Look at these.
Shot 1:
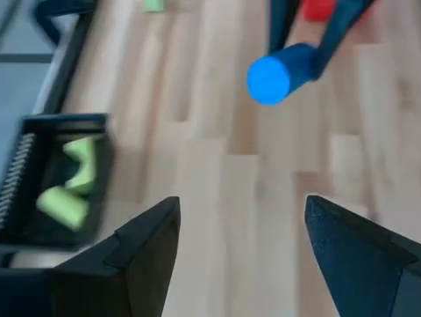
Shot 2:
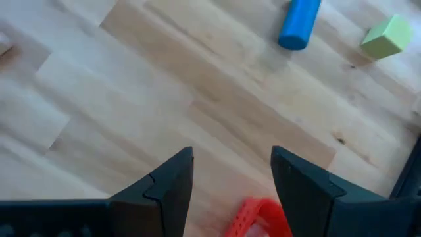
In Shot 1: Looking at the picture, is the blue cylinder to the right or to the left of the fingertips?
right
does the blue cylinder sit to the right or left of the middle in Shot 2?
right
